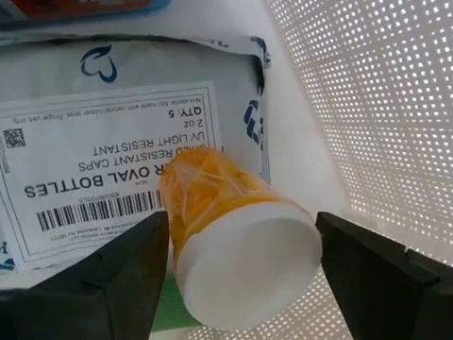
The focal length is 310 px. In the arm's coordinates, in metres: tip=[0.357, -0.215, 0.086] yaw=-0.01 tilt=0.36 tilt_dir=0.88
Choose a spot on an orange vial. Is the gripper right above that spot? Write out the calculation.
Orange vial: at (226, 222)
Spot straight below the gripper: (247, 222)
Gap right in the picture ≈ -0.013 m
Gap up in the picture ≈ 0.006 m
Picture right, in the arm's axes = (cos(yaw), sin(yaw)) = (cos(-0.01), sin(-0.01)) = (1.000, -0.010)
Picture up, in the arm's axes = (-sin(yaw), cos(yaw)) = (0.010, 1.000)
Move = gap right × picture right + gap up × picture up = -0.013 × (1.000, -0.010) + 0.006 × (0.010, 1.000) = (-0.013, 0.006) m
Goal = tip + move = (0.357, -0.215) + (-0.013, 0.006) = (0.344, -0.209) m
Distance to move = √((-0.013)² + 0.006²) = 0.014 m
Lined up (within 0.02 m)? 0.014 < 0.02, so yes
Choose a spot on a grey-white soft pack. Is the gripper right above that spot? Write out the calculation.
Grey-white soft pack: at (72, 150)
Spot straight below the gripper: (247, 222)
Gap right in the picture ≈ -0.065 m
Gap up in the picture ≈ 0.024 m
Picture right, in the arm's axes = (cos(yaw), sin(yaw)) = (cos(-0.01), sin(-0.01)) = (1.000, -0.010)
Picture up, in the arm's axes = (-sin(yaw), cos(yaw)) = (0.010, 1.000)
Move = gap right × picture right + gap up × picture up = -0.065 × (1.000, -0.010) + 0.024 × (0.010, 1.000) = (-0.065, 0.025) m
Goal = tip + move = (0.357, -0.215) + (-0.065, 0.025) = (0.292, -0.190) m
Distance to move = √((-0.065)² + 0.025²) = 0.070 m
Lined up (within 0.02 m)? 0.070 ≥ 0.02, so no
